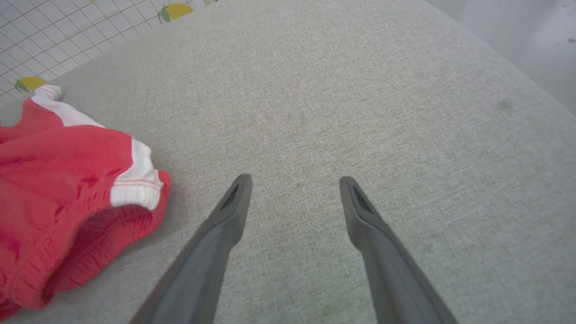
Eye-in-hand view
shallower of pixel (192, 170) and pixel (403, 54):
Pixel (192, 170)
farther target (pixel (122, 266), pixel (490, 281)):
Pixel (122, 266)
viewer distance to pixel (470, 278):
10.0 centimetres
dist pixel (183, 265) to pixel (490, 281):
12.9 centimetres
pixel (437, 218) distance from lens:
11.5 centimetres
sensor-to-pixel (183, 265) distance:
6.2 centimetres
